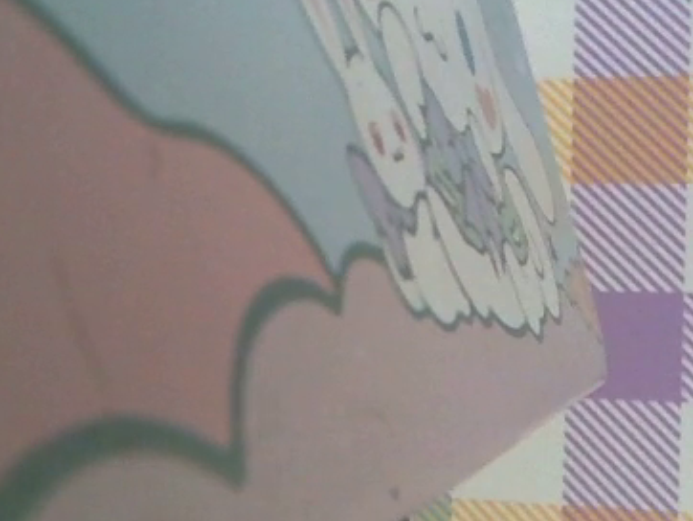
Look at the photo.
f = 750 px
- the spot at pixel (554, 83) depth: 66.9 centimetres
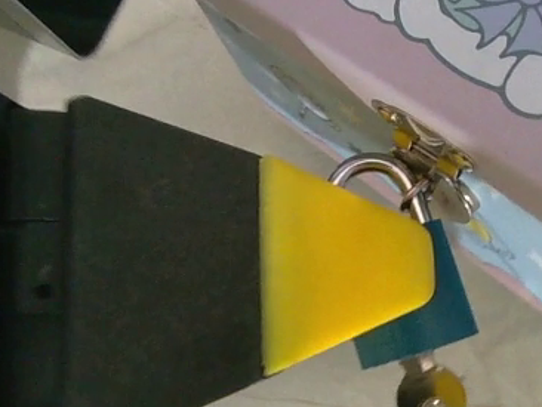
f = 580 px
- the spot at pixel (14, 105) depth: 11.4 centimetres
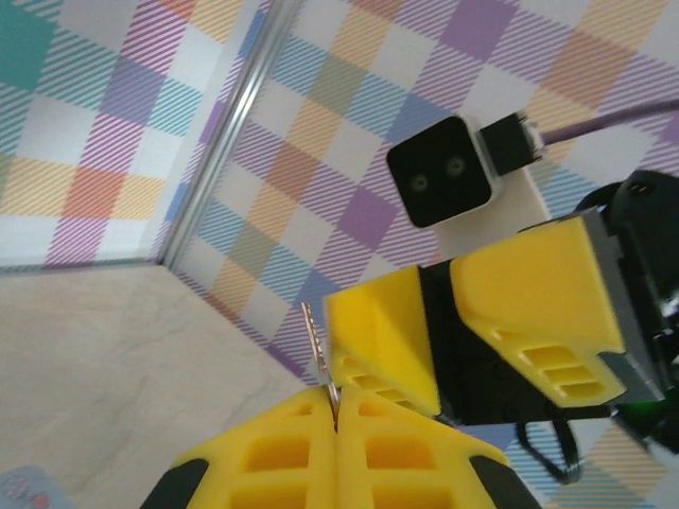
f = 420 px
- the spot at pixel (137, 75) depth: 62.5 centimetres
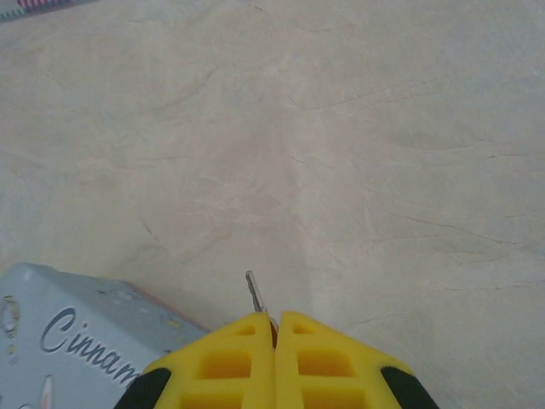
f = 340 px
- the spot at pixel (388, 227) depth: 19.0 centimetres
